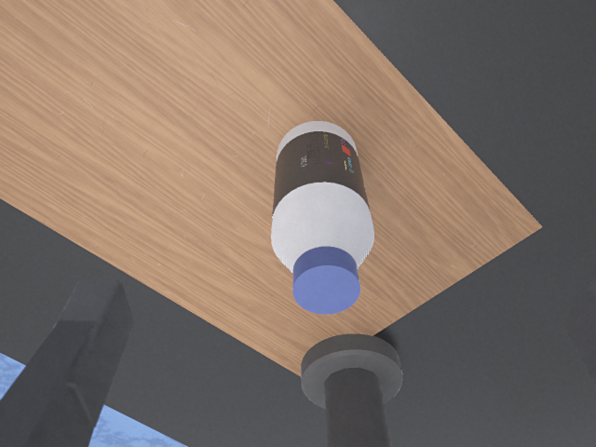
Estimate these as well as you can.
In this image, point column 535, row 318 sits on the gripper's right.
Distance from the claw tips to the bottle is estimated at 12.0 centimeters.
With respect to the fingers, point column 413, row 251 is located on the right.
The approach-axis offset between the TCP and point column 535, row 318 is 20.2 centimeters.
